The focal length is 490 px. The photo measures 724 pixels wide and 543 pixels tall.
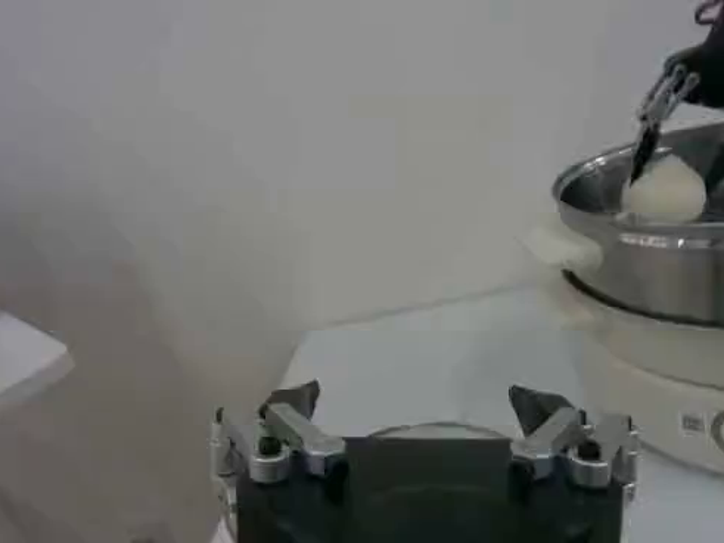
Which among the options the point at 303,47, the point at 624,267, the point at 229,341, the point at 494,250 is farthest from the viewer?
the point at 229,341

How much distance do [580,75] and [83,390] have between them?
97.2cm

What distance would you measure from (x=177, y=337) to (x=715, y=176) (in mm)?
801

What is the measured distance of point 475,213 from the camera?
0.71 meters

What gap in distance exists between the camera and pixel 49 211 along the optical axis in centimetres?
77.5

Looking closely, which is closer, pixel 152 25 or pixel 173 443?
pixel 152 25

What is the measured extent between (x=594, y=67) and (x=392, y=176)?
30.1 centimetres

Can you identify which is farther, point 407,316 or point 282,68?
point 407,316

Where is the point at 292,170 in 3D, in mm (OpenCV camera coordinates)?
(-99, -147, 714)

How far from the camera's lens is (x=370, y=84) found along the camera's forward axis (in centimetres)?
65.3

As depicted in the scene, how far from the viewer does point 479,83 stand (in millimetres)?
635

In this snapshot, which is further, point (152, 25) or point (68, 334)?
point (68, 334)

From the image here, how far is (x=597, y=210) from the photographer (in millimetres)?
491

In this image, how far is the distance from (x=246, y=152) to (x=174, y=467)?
0.65 metres

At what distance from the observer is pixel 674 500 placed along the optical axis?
1.192 ft

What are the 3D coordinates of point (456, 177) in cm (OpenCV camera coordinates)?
(13.7, -13.5, 69.3)

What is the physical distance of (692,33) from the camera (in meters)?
0.57

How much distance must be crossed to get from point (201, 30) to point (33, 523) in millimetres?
1076

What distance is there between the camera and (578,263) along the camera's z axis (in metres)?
0.37

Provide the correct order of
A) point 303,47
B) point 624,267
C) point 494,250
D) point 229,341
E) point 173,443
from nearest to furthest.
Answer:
point 624,267 < point 303,47 < point 494,250 < point 229,341 < point 173,443

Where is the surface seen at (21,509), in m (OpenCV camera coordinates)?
(-0.715, 0.502, 1.064)

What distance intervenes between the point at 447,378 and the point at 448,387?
1.7cm

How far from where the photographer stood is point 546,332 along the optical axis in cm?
61.8
